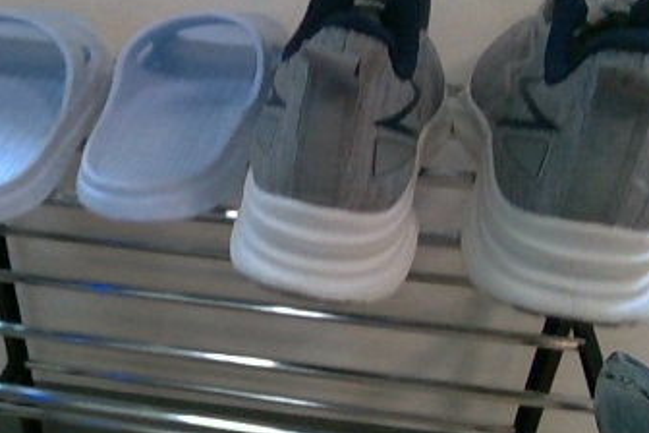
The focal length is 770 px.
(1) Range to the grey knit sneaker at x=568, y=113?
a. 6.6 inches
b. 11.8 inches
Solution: b. 11.8 inches
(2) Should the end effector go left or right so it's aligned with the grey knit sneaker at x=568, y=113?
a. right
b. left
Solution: a. right
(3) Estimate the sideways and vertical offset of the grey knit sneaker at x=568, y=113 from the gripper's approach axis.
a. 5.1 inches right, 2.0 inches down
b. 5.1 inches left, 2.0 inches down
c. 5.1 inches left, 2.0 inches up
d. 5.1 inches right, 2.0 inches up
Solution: a. 5.1 inches right, 2.0 inches down
